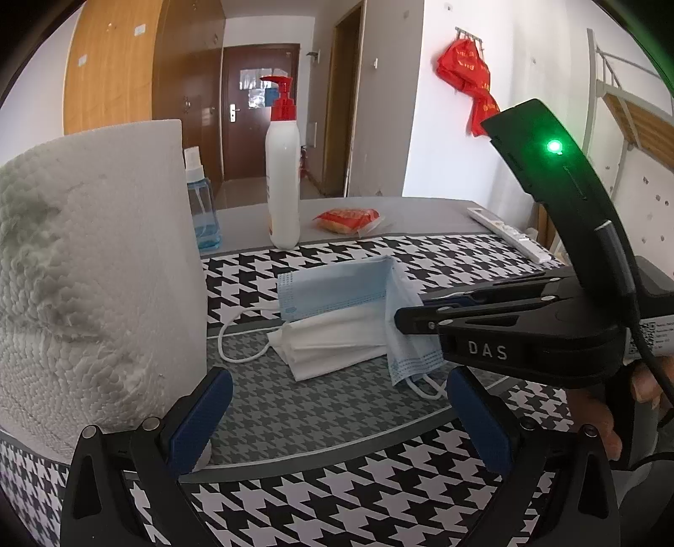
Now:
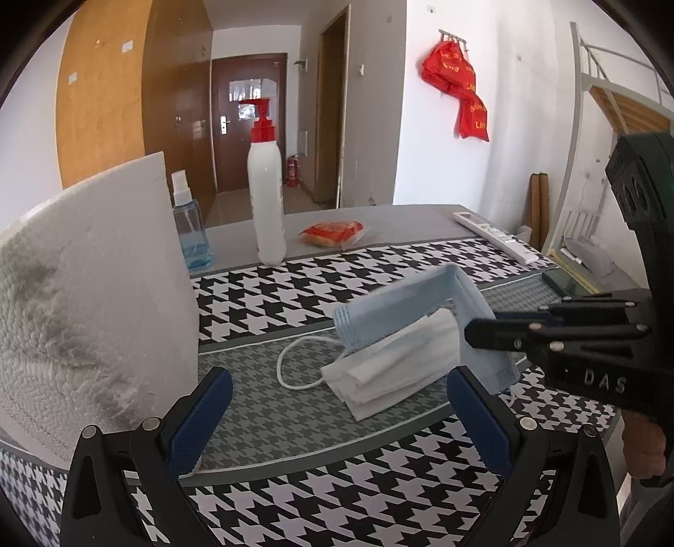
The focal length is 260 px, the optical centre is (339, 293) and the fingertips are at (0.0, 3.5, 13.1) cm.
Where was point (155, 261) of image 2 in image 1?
[167, 232]
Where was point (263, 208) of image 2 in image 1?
[279, 189]
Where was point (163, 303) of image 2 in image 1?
[172, 278]
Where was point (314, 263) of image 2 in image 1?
[329, 248]
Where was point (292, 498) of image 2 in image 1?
[308, 498]
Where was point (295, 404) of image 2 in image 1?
[311, 395]
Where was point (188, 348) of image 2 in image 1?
[196, 330]
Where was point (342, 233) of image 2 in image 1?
[358, 220]
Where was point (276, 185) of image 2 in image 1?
[294, 166]
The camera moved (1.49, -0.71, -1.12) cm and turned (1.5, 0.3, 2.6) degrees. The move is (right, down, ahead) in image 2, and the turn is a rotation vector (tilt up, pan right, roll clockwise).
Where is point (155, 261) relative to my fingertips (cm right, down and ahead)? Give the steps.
In image 1: (167, 232)
Lens distortion: too large to triangulate
Depth: about 12.6 cm
Right of the camera: about -10.9 cm
Down from the camera: about -1.9 cm
Offset = (right, down, depth) - fingertips = (-10.9, -1.9, 12.6) - (0.0, 3.5, 13.1) = (-10.9, -5.4, -0.5) cm
Would the fingertips close on that exact spot? no
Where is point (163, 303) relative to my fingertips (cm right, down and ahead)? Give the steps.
In image 1: (172, 278)
Lens distortion: too large to triangulate
Depth: about 13.2 cm
Right of the camera: about -10.7 cm
Down from the camera: about 0.6 cm
Offset = (right, down, depth) - fingertips = (-10.7, 0.6, 13.2) - (0.0, 3.5, 13.1) = (-10.7, -2.9, 0.1) cm
Would the fingertips close on that exact spot? no
